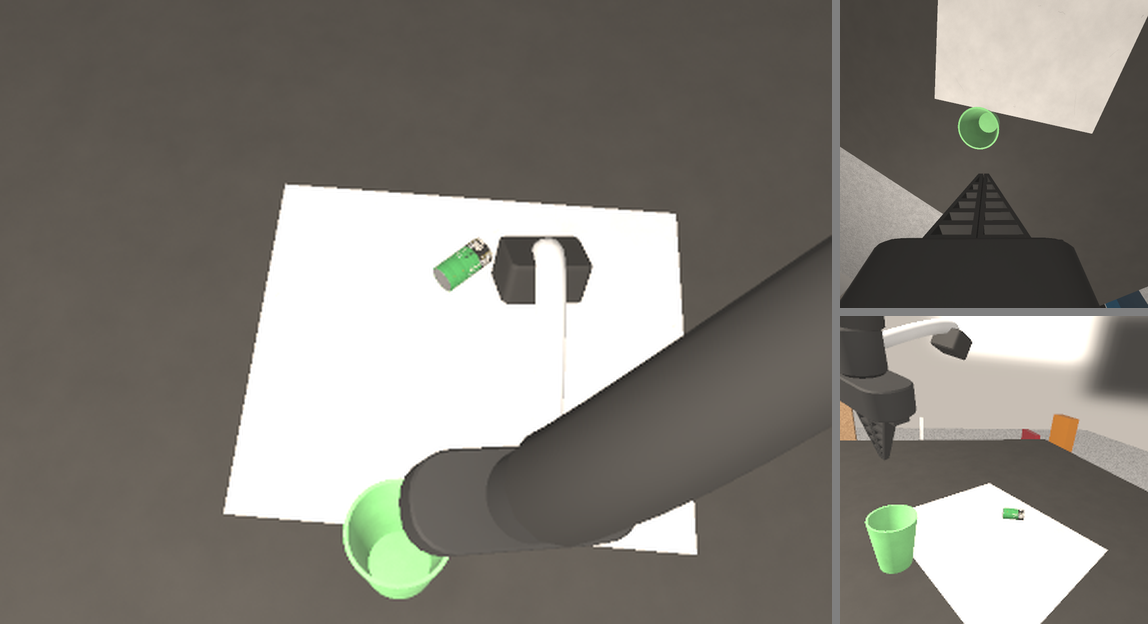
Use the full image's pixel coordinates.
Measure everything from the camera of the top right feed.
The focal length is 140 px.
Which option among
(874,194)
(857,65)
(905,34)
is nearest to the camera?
(905,34)

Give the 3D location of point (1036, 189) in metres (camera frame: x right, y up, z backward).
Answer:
(0.115, -0.096, -0.375)

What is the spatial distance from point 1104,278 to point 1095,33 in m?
0.661

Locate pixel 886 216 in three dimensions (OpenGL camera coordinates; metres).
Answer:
(-1.444, -0.845, -1.860)

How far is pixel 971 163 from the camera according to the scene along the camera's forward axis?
38.3cm

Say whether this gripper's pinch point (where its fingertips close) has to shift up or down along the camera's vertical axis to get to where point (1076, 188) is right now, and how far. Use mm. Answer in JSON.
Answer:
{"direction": "down", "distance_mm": 65}

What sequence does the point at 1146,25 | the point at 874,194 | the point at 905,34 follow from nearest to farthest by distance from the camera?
the point at 1146,25 < the point at 905,34 < the point at 874,194

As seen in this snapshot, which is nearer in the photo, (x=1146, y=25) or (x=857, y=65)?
(x=1146, y=25)

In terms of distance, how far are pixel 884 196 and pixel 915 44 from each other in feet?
6.619

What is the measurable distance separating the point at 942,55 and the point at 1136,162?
0.492 m

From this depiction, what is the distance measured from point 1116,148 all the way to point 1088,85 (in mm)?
154

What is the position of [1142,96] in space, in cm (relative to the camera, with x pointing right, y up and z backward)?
(28.6, 11.1, -26.8)

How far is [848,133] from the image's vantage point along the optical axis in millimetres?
422

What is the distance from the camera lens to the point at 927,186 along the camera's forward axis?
0.440 meters

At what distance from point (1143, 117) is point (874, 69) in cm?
61.2

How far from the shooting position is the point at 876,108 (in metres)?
0.377

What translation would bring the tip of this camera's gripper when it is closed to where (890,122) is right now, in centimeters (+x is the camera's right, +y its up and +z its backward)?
(-27.7, 10.9, -24.2)

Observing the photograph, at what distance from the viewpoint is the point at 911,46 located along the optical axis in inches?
12.18

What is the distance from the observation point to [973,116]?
29.6 centimetres

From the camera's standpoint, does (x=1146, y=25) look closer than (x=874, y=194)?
Yes

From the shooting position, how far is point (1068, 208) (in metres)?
0.378

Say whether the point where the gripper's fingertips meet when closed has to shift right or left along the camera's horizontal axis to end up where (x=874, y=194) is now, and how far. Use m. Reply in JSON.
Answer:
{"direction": "left", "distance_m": 1.501}

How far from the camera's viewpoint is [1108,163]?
1.051 ft

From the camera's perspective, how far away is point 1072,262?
6.2cm

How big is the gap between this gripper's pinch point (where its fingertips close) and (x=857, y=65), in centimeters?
45.8

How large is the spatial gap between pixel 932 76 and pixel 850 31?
0.705 ft

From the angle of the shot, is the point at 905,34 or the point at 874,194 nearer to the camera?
the point at 905,34
